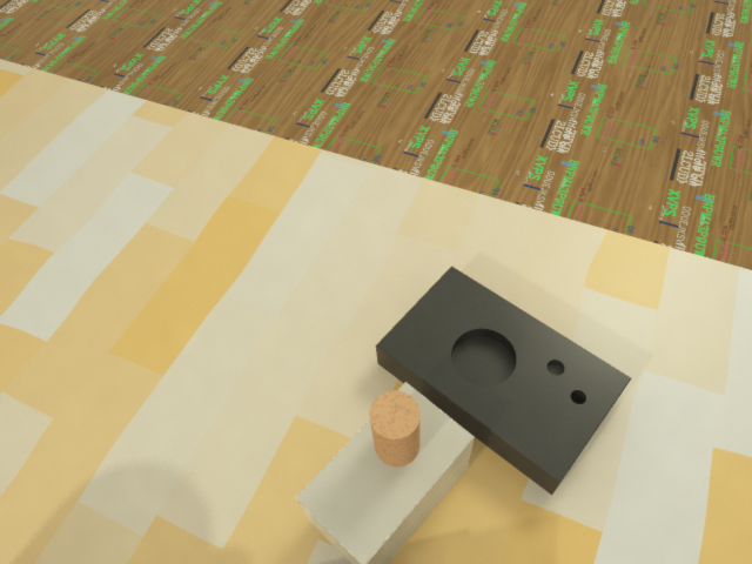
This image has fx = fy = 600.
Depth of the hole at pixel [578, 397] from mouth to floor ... 0.010m
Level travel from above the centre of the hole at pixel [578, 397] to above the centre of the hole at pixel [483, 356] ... 0.048m
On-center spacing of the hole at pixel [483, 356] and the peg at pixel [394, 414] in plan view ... 0.068m
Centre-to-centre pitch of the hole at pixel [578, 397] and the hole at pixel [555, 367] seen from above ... 0.018m
